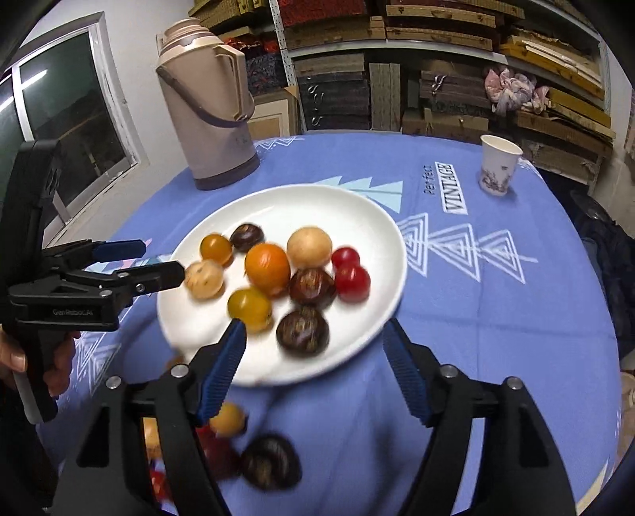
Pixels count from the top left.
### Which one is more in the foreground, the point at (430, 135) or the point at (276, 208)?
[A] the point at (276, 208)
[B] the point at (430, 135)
[A]

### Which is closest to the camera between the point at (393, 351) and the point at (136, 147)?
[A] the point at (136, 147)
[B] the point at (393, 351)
[B]

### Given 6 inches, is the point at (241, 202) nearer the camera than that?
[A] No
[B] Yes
[A]

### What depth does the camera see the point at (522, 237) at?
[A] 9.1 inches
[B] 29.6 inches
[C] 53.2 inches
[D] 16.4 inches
[A]

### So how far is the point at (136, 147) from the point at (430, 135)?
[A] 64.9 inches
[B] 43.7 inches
[A]

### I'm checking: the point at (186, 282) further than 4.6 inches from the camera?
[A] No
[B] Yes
[B]

